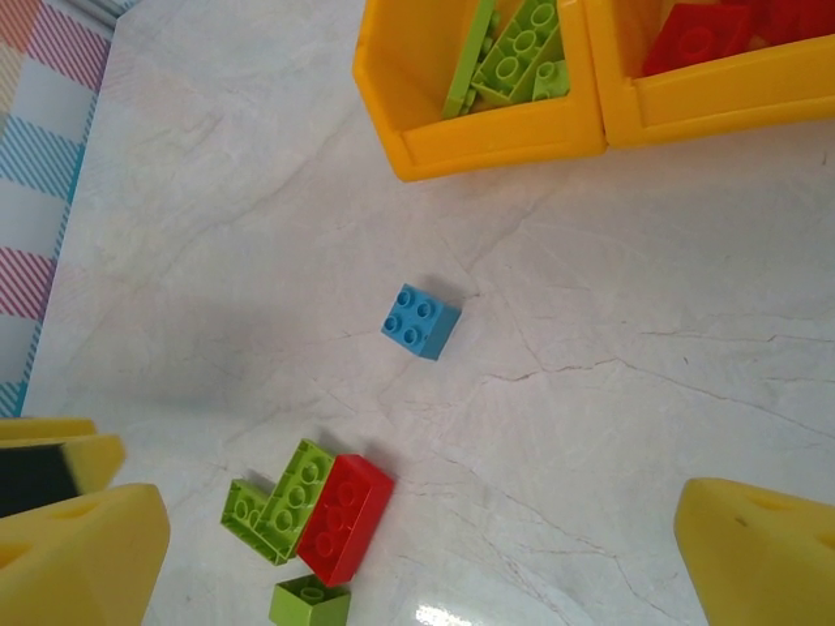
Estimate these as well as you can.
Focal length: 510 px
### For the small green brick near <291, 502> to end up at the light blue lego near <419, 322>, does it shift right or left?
Right

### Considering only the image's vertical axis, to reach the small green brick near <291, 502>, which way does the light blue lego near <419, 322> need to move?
Down

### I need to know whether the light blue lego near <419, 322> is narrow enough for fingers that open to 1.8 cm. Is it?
No

